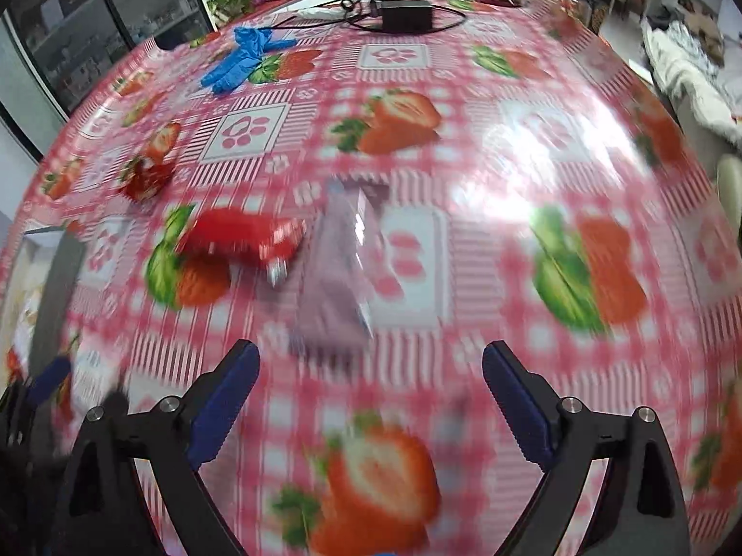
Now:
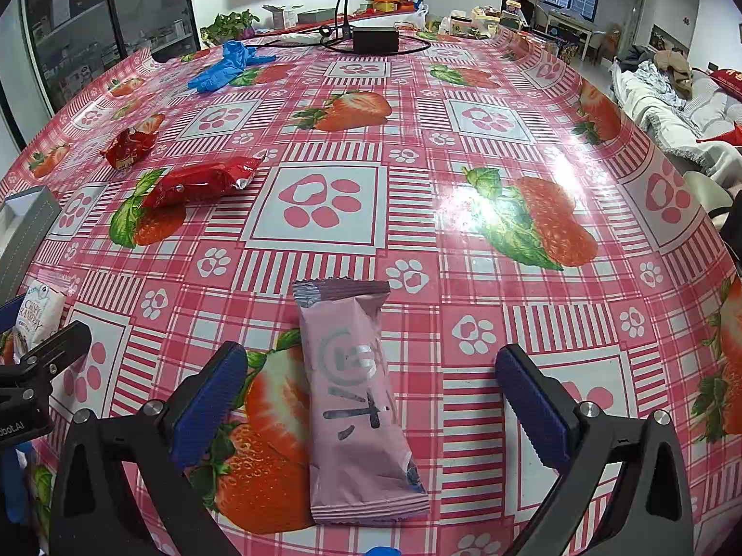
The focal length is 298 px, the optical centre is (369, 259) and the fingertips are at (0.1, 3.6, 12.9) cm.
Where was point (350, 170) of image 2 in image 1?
[407, 216]
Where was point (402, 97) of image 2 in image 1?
[450, 99]
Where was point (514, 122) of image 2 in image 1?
[572, 134]
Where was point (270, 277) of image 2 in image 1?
[338, 361]
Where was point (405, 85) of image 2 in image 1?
[450, 79]
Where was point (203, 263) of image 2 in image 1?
[264, 339]
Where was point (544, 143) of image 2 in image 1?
[604, 164]
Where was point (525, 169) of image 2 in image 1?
[587, 205]
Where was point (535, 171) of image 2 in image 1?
[596, 208]
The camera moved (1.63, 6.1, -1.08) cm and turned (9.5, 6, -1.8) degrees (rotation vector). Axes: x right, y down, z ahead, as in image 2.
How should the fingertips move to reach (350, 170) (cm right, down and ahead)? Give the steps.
Same point in image 1: (407, 216)
Lens distortion: small
With the camera's turn undone = (407, 216) rotated by (-9.5, -6, 1.8) degrees = (376, 267)
Parallax in y = 267 - 170 = 97 px
Pixels from centre = 267 - 259 = 8 px
Depth = (focal length * move down - pixels from centre * move ahead) / parallax = (298 * 6.1 - 8 * (-1.08)) / 97 = (1817.8 - (-8.64)) / 97 = 1826.44 / 97 = 18.8 cm
Right of the camera: about -1.2 cm
Down from the camera: about -5.8 cm
From the fingertips = (right, down, depth) - fingertips = (-1.2, -5.8, 18.8) - (0.1, 3.6, 12.9) = (-1.3, -9.4, 5.9) cm
Between the fingers? no
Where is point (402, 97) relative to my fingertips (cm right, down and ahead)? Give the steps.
Same point in image 1: (450, 99)
Lens distortion: large, but it mostly cancels out here
With the camera's turn undone = (450, 99) rotated by (-9.5, -6, 1.8) degrees = (417, 163)
Parallax in y = 163 - 97 = 66 px
Pixels from centre = 163 - 259 = -96 px
Depth = (focal length * move down - pixels from centre * move ahead) / parallax = (298 * 6.1 - (-96) * (-1.08)) / 66 = (1817.8 - 103.68) / 66 = 1714.12 / 66 = 26.0 cm
Right of the camera: about 3.3 cm
Down from the camera: about -15.8 cm
From the fingertips = (right, down, depth) - fingertips = (3.3, -15.8, 26.0) - (0.1, 3.6, 12.9) = (3.2, -19.4, 13.1) cm
Between the fingers? no
